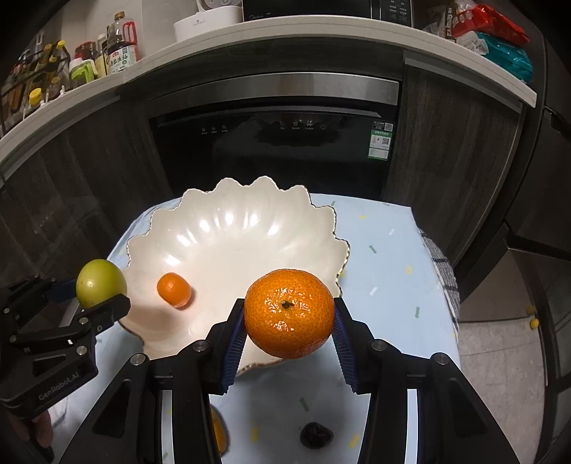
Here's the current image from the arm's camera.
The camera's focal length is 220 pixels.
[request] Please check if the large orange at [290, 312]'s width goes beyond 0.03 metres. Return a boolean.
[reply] True
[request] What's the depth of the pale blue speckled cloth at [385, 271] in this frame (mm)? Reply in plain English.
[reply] The pale blue speckled cloth at [385, 271] lies at roughly 276 millimetres from the camera.
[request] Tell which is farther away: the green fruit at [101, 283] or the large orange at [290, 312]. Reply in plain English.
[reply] Between the green fruit at [101, 283] and the large orange at [290, 312], the greater distance from the camera belongs to the green fruit.
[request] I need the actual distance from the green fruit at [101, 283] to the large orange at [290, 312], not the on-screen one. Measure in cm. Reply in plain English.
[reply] distance from the green fruit at [101, 283] to the large orange at [290, 312] is roughly 13.8 centimetres
